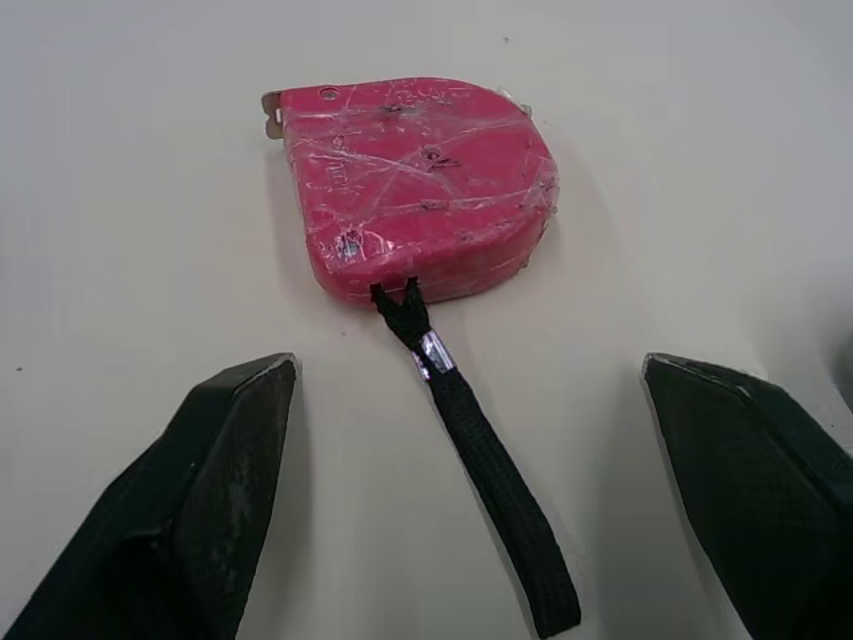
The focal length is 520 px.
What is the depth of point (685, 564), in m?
0.084
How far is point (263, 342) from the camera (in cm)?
10.5
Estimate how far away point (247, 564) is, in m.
0.076
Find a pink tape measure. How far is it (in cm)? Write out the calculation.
Position in the image: (413, 180)
Edges: (298, 201), (555, 178)
Size in pixels = sqrt((555 - 298)^2 + (201 - 178)^2) = 258 px
True size: about 5.3 cm
Depth = focal length * true size / size in pixels = 520 * 5.3 / 258 = 10.7 cm
